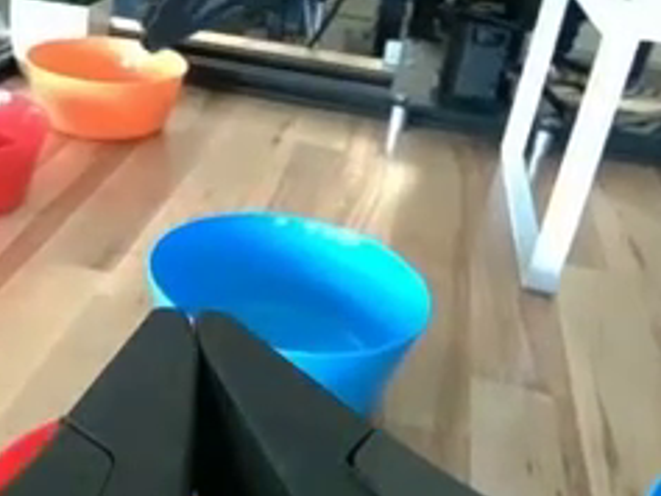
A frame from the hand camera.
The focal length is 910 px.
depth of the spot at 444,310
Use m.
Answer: Roughly 0.496 m.
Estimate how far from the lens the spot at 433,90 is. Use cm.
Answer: Roughly 78.0 cm.
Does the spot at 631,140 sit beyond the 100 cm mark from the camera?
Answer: No.
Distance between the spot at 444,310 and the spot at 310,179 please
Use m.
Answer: Roughly 0.166 m.
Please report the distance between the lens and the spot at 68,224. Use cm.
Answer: Roughly 50.6 cm.
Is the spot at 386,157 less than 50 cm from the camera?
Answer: No.
